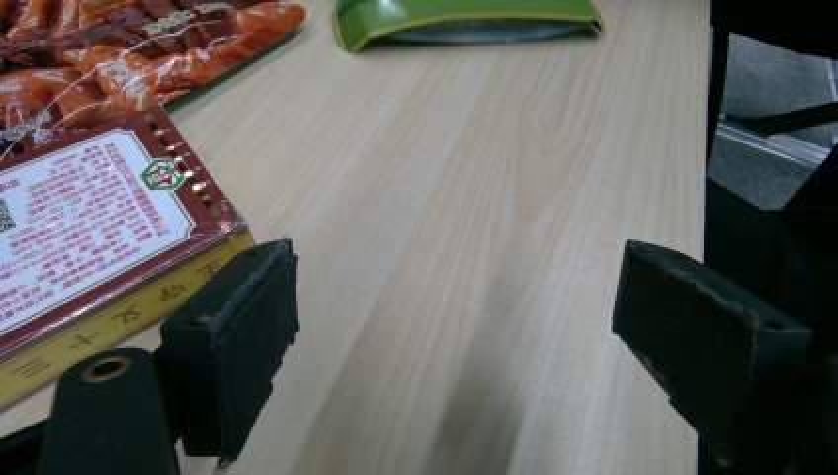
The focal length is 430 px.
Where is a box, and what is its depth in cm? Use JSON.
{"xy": [123, 228], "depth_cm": 11.6}
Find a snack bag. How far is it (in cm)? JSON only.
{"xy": [103, 58], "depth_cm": 16.6}
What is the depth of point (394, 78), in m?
0.196
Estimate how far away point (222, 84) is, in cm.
18.1
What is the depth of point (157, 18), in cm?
18.3
